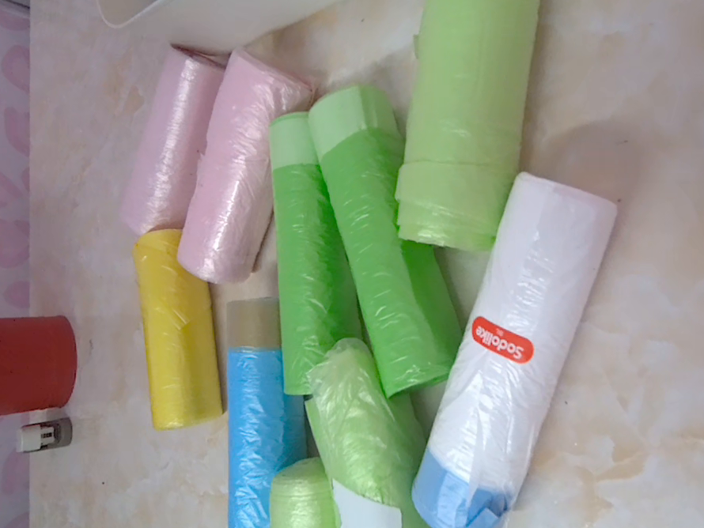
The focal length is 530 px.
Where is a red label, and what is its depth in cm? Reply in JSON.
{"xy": [493, 335], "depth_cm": 21.4}
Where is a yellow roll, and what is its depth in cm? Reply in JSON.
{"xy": [176, 296], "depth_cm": 36.9}
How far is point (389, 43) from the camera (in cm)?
30.9
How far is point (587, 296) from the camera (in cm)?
21.4
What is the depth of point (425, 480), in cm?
23.2
